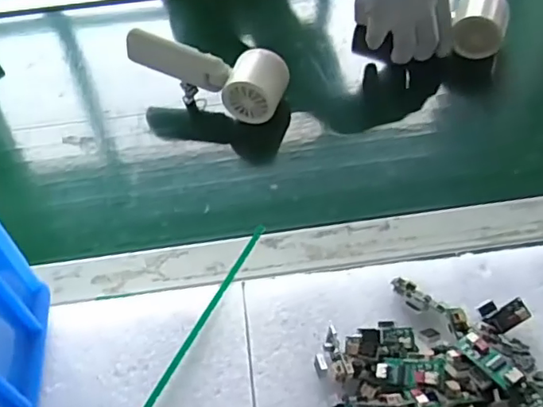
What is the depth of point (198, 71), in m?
0.542
